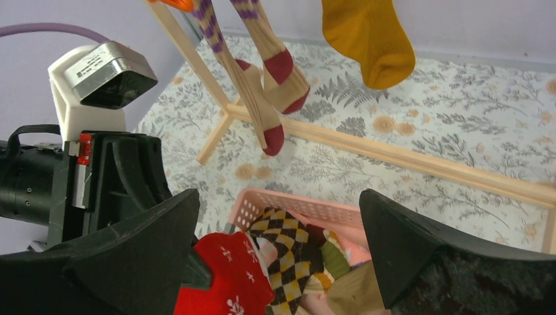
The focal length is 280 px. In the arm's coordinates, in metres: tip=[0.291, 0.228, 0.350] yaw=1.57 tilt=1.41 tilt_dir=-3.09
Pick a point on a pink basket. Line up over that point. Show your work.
Pink basket: at (336, 216)
Where the gripper would land: (346, 277)
Offset right in the picture ≈ -0.005 m
Offset up in the picture ≈ 0.089 m
Picture right, in the arm's axes = (cos(yaw), sin(yaw)) = (cos(1.57), sin(1.57)) = (0.001, 1.000)
Picture up, in the arm's axes = (-sin(yaw), cos(yaw)) = (-1.000, 0.001)
Move = offset right × picture right + offset up × picture up = -0.005 × (0.001, 1.000) + 0.089 × (-1.000, 0.001) = (-0.089, -0.005) m
Goal = tip + move = (0.291, 0.228) + (-0.089, -0.005) = (0.202, 0.223) m
Distance to move = √((-0.089)² + (-0.005)²) = 0.089 m
Lined up before moving (within 0.02 m)? 0.089 ≥ 0.02, so no
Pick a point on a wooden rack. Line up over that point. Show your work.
Wooden rack: at (518, 189)
Where the gripper would land: (346, 277)
Offset right in the picture ≈ 0.246 m
Offset up in the picture ≈ 0.100 m
Picture right, in the arm's axes = (cos(yaw), sin(yaw)) = (cos(1.57), sin(1.57)) = (0.001, 1.000)
Picture up, in the arm's axes = (-sin(yaw), cos(yaw)) = (-1.000, 0.001)
Move = offset right × picture right + offset up × picture up = 0.246 × (0.001, 1.000) + 0.100 × (-1.000, 0.001) = (-0.100, 0.246) m
Goal = tip + move = (0.291, 0.228) + (-0.100, 0.246) = (0.191, 0.474) m
Distance to move = √((-0.100)² + 0.246²) = 0.266 m
Lined up before moving (within 0.02 m)? 0.266 ≥ 0.02, so no
